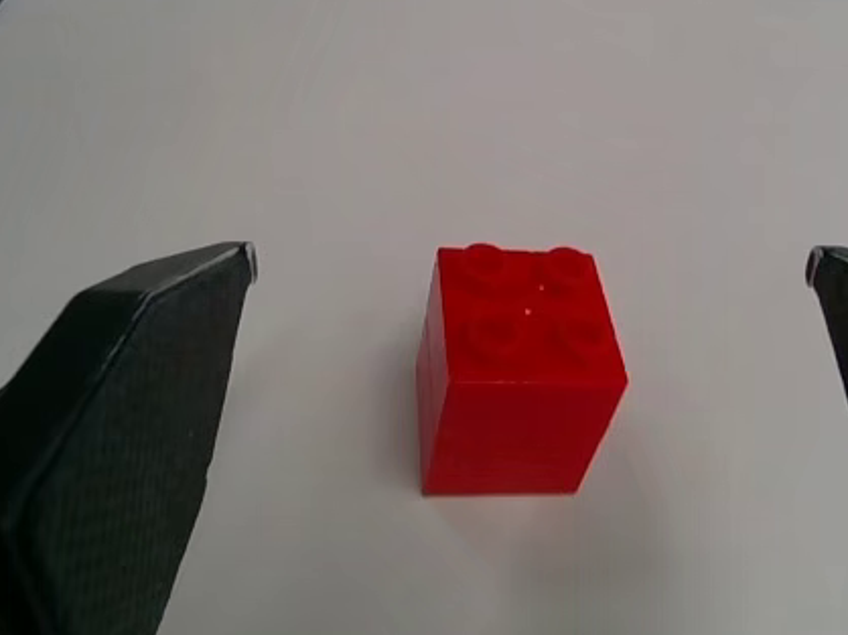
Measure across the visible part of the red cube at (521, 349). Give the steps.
True size: about 4.7 cm
Edges: (519, 251), (525, 494)
Apparent size = sqrt((525 - 519)^2 + (494 - 251)^2) = 243 px
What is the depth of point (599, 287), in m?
0.151
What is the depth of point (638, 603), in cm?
14.3
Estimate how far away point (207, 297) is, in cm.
8.7
